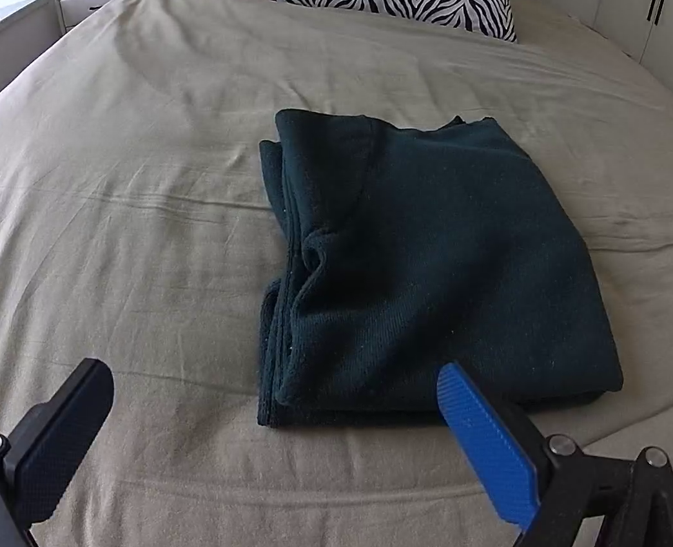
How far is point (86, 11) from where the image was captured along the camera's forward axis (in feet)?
3.948

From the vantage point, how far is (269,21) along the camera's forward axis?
0.583 m

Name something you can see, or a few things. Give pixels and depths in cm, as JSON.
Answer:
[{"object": "beige bed sheet", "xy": [79, 196], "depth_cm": 26.1}]

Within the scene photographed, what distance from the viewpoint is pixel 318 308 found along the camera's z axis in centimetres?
21.7

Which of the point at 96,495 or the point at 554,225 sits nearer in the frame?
the point at 96,495

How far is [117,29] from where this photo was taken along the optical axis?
512 millimetres

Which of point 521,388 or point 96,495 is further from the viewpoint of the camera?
point 521,388

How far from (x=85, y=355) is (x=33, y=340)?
0.040 m

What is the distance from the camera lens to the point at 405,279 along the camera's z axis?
0.242 m

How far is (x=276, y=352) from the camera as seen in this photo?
0.681ft

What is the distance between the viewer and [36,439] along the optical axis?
61 mm

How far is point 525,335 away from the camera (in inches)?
8.94

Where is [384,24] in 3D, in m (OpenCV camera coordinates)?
(0.110, -0.473, 0.649)

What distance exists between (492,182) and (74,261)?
1.038 ft

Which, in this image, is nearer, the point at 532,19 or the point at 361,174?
the point at 361,174

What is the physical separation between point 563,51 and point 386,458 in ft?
3.360

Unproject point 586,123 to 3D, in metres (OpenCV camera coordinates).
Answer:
(0.406, -0.221, 0.501)

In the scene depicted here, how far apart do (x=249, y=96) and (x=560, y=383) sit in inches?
15.79
